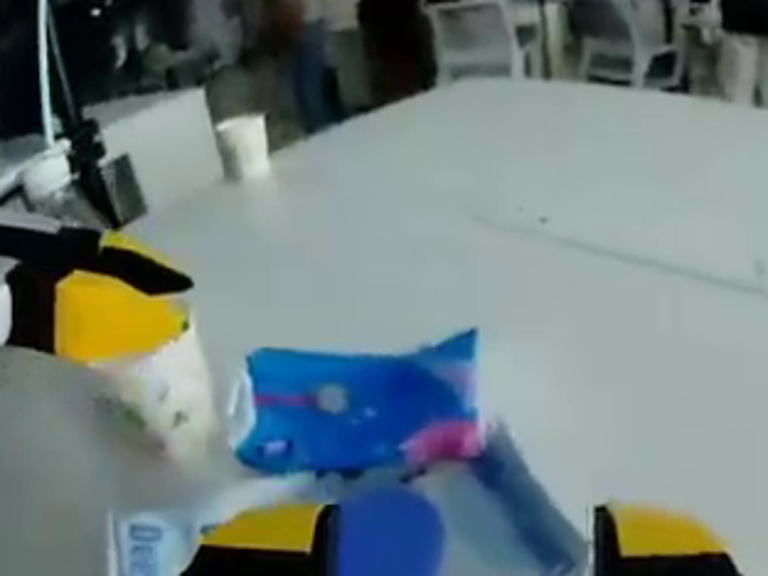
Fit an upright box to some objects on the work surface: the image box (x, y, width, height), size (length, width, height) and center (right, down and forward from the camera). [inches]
1. clear blue plastic package: [231, 330, 251, 143]; [5.3, 2.3, 1.6]; [-0.7, 2.6, 10.5] in

